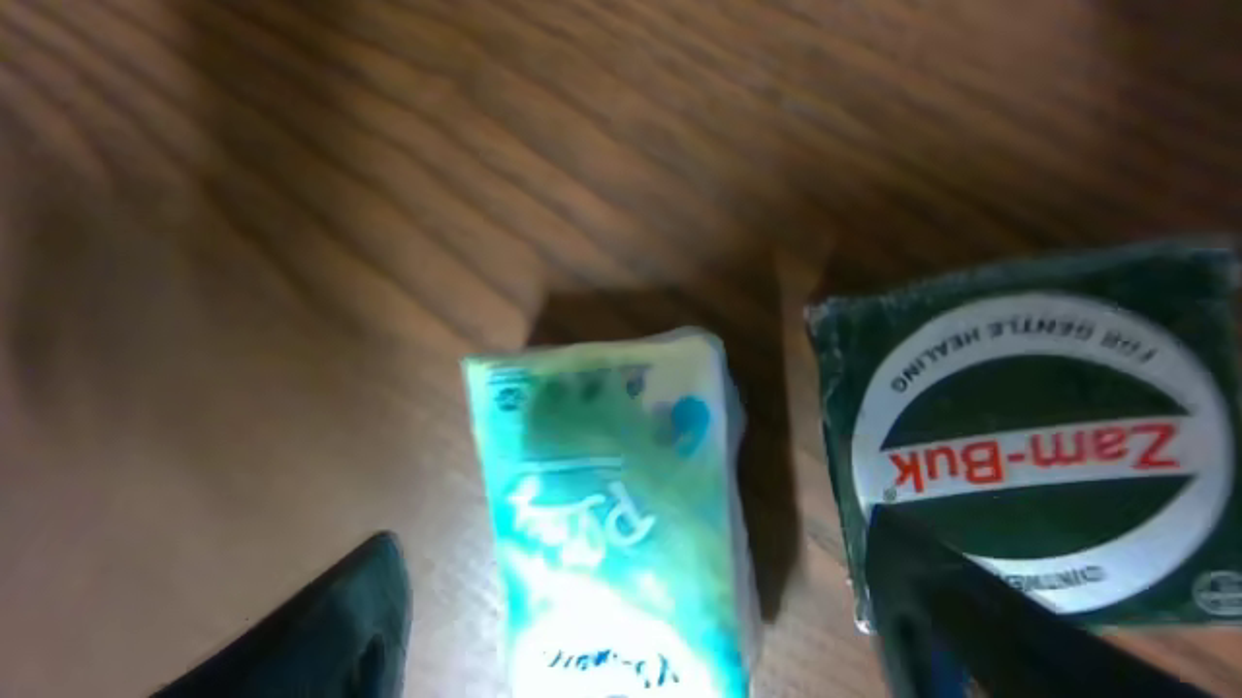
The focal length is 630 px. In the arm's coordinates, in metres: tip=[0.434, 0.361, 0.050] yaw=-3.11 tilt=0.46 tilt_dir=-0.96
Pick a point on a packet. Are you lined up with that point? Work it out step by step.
Packet: pixel (606, 419)
Spot straight below the gripper: (649, 525)
Offset right in the picture ≈ -0.008 m
Offset up in the picture ≈ 0.020 m
Picture right, in the arm's axes = (cos(yaw), sin(yaw)) = (cos(-3.11), sin(-3.11)) = (-1.000, -0.032)
Picture up, in the arm's axes = (-sin(yaw), cos(yaw)) = (0.032, -1.000)
Move = offset right × picture right + offset up × picture up = -0.008 × (-1.000, -0.032) + 0.020 × (0.032, -1.000) = (0.009, -0.020) m
Target = tip + move = (0.434, 0.361) + (0.009, -0.020) = (0.443, 0.341) m
Length of the move = √(0.009² + (-0.020)²) = 0.022 m
Lined up (within 0.02 m)? 0.022 ≥ 0.02, so no
